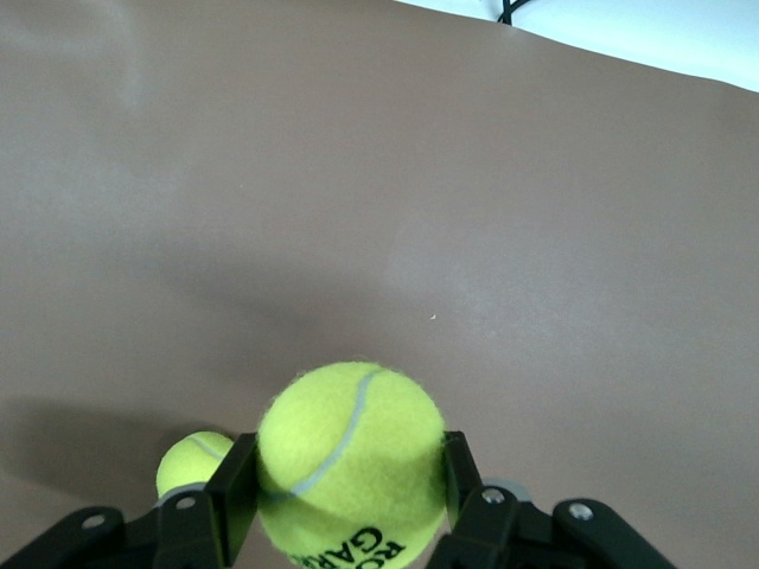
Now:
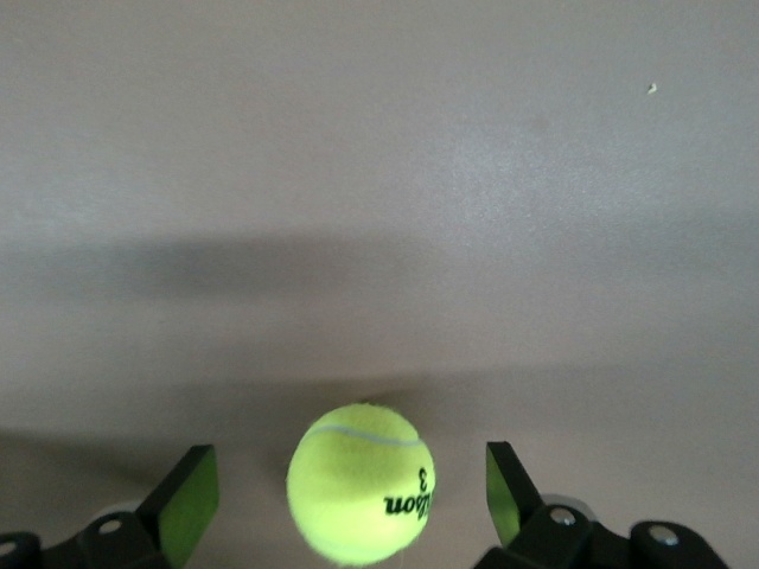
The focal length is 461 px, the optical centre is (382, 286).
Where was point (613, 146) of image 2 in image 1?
[405, 339]
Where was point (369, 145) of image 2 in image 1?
[275, 296]
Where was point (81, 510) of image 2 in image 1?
[54, 441]
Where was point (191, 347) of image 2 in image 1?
[148, 371]
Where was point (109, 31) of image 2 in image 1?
[169, 201]
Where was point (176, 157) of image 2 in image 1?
[177, 270]
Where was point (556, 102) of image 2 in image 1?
[380, 306]
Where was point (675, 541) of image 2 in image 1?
on the gripper
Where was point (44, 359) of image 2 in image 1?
[71, 351]
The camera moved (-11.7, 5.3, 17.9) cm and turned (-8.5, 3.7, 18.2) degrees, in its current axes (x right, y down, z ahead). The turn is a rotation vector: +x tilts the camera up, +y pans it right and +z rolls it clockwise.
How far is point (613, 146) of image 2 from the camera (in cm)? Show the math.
In image 1: (405, 339)
Lens distortion: small
With the camera's turn undone = (405, 339) rotated by (8.5, -3.7, -18.2) degrees = (380, 266)
Shift in x = 380 - 613 = -233 px
Pixels from centre = 380 - 382 = -2 px
Depth = (focal length × move right - pixels from centre × move ahead) / shift = (461 × (-11.7) - (-2) × 17.9) / (-233) = (-5393.7 - (-35.8)) / (-233) = -5357.9 / (-233) = 23.0 cm
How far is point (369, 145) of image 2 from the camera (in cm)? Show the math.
In image 1: (275, 296)
Lens distortion: small
With the camera's turn undone = (275, 296) rotated by (8.5, -3.7, -18.2) degrees = (241, 267)
Shift in x = 241 - 369 = -128 px
Pixels from centre = 241 - 382 = -141 px
Depth = (focal length × move right - pixels from centre × move ahead) / shift = (461 × (-11.7) - (-141) × 17.9) / (-128) = (-5393.7 - (-2523.9)) / (-128) = -2869.8 / (-128) = 22.4 cm
